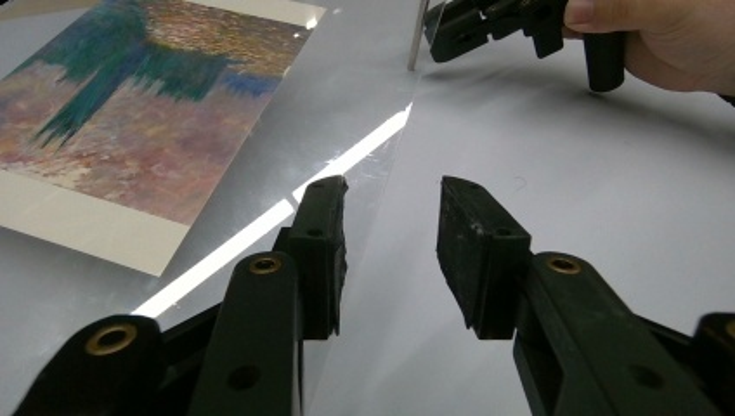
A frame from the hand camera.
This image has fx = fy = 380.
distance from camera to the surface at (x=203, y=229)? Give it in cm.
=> 18.3 cm.
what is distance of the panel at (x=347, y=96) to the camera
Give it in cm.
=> 27.0 cm.
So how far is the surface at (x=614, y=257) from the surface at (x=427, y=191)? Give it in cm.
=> 10.3 cm.
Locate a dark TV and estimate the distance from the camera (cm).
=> The camera can't see the dark TV from here.
